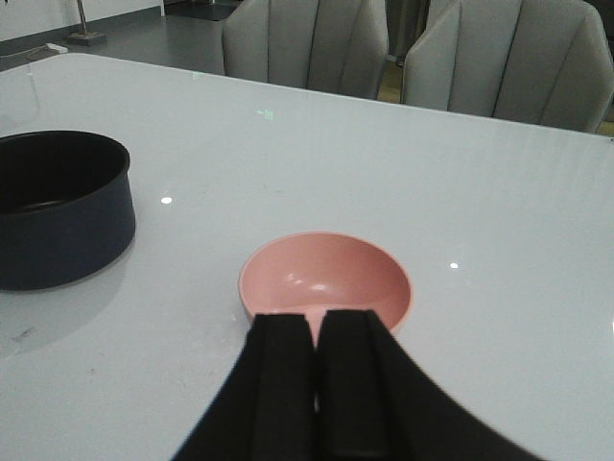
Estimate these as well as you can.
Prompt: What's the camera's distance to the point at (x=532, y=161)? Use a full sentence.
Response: The point at (x=532, y=161) has a depth from the camera of 69.6 cm.

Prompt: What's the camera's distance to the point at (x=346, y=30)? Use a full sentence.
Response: The point at (x=346, y=30) has a depth from the camera of 129.8 cm.

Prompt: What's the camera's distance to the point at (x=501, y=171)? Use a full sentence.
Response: The point at (x=501, y=171) has a depth from the camera of 66.8 cm.

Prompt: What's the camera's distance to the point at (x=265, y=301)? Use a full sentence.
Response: The point at (x=265, y=301) has a depth from the camera of 38.3 cm.

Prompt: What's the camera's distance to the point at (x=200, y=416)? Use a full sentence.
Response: The point at (x=200, y=416) has a depth from the camera of 33.2 cm.

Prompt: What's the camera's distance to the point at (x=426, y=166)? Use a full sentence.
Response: The point at (x=426, y=166) has a depth from the camera of 67.1 cm.

